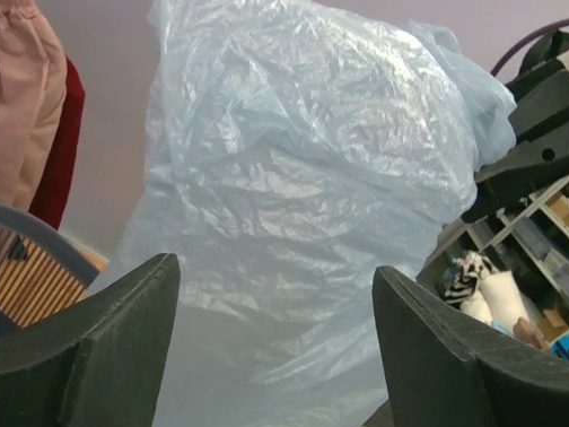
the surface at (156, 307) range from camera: 12.3 centimetres
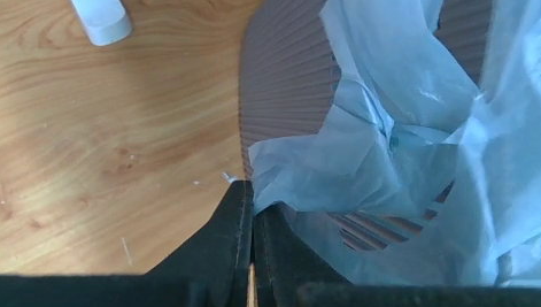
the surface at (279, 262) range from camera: 8.7 centimetres
